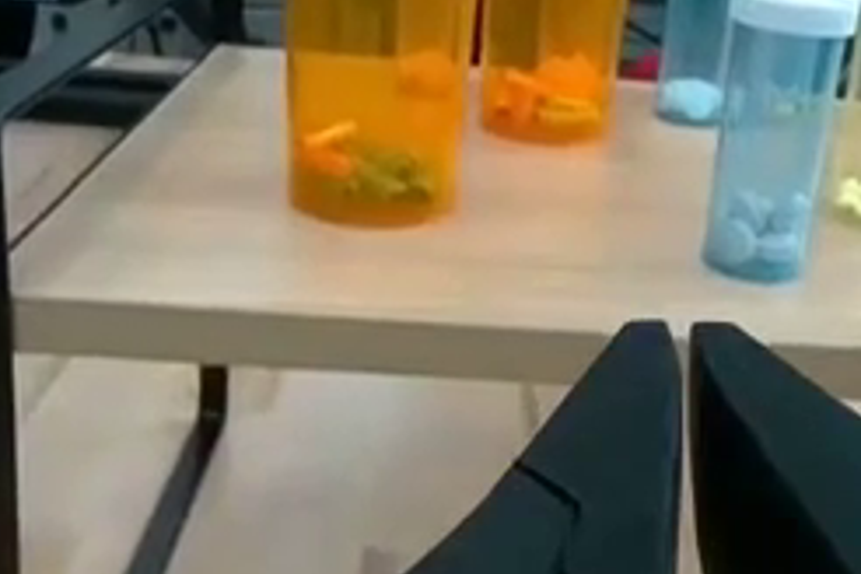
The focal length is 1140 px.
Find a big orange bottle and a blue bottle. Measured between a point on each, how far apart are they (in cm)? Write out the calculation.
Big orange bottle: at (379, 57), depth ≈ 24.5 cm
Blue bottle: at (775, 124), depth ≈ 23.9 cm
Gap across the image ≈ 8.5 cm
Depth gap = 24.5 − 23.9 = 0.6 cm
Straight-line distance = √(gap across the image² + depth gap²) = √(8.5² + 0.6²) = 8.5 cm
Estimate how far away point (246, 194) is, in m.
0.27
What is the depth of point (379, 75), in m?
0.25
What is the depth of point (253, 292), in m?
0.22
